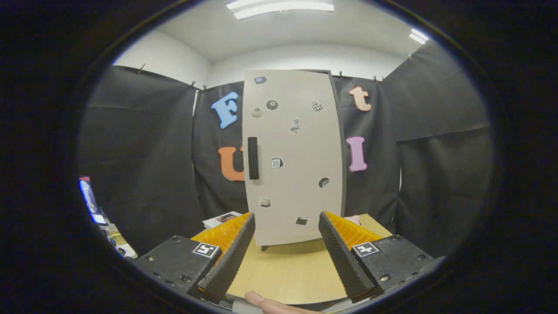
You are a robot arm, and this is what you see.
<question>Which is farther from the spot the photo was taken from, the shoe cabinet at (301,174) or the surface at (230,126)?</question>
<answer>The surface at (230,126).</answer>
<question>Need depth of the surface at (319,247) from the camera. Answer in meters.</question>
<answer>0.538 meters.</answer>
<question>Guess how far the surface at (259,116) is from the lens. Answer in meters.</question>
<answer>0.406 meters.</answer>
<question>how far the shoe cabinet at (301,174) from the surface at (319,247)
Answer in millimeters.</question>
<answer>480 millimeters.</answer>
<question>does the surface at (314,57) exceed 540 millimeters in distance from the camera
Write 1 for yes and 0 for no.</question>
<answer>1</answer>
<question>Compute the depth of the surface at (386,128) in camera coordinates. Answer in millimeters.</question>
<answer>915 millimeters.</answer>
